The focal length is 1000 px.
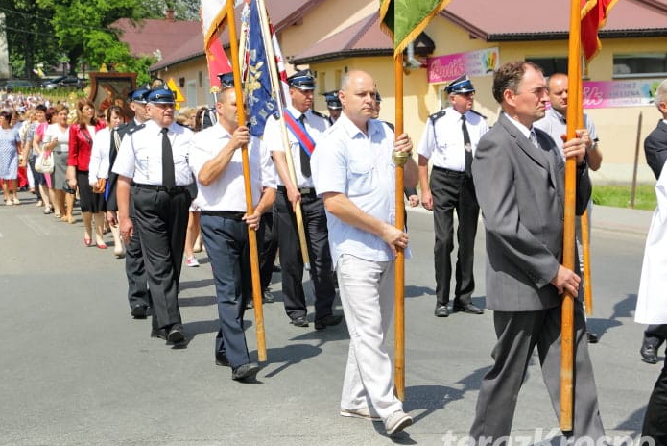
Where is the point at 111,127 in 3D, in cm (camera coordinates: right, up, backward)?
(-270, 116, -1226)

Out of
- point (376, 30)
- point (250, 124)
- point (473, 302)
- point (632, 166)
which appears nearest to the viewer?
point (250, 124)

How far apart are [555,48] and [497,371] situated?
20.6 m

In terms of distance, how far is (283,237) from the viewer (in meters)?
9.03

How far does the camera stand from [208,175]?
698 cm

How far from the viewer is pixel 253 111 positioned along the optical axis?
8.46 m

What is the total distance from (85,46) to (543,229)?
6725 centimetres

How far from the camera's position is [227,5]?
734cm

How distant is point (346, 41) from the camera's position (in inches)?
1174

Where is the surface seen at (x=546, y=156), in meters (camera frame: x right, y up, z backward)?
(0.98, 0.31, -4.62)

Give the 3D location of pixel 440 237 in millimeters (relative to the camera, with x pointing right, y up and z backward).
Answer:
(989, -137, -9219)

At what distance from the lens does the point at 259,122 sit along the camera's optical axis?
8445 millimetres

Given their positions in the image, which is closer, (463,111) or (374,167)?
(374,167)

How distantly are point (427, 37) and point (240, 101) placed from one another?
68.2ft

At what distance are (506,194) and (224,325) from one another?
3.00 m

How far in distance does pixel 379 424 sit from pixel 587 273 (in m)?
2.58

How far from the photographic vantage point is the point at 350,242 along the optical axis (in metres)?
5.68

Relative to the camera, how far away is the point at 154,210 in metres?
8.11

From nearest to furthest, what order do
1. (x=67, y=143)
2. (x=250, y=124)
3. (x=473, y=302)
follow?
(x=250, y=124), (x=473, y=302), (x=67, y=143)

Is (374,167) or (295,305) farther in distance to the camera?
(295,305)

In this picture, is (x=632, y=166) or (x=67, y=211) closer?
(x=67, y=211)

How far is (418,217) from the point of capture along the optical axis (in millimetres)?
17849

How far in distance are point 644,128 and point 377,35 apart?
341 inches
